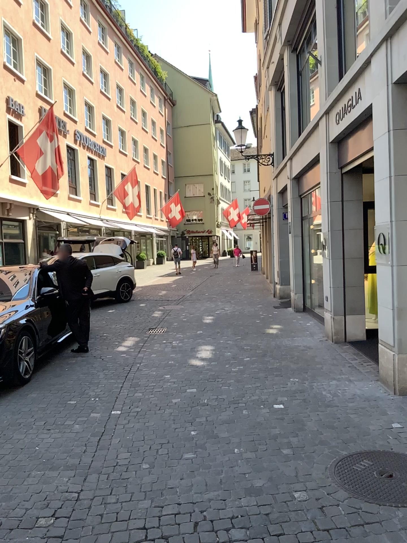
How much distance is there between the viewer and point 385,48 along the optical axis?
455 cm

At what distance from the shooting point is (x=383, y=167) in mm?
4613

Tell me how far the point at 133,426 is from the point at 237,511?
64.8 inches

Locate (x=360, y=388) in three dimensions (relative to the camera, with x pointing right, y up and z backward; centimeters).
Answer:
(165, -125, -478)

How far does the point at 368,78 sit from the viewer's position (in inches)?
196

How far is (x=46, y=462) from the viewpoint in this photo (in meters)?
3.49

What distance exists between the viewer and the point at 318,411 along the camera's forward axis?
422 centimetres

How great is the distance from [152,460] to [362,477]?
1513mm

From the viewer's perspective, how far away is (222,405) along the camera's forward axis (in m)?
4.54

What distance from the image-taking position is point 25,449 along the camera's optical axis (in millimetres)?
3727

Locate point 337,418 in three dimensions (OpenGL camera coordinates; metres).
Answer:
(1.18, -1.32, -4.04)

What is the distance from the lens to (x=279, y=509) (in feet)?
8.95

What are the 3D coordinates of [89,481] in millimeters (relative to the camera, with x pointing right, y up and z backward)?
(-812, -1488, -3191)

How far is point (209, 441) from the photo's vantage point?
12.2 ft
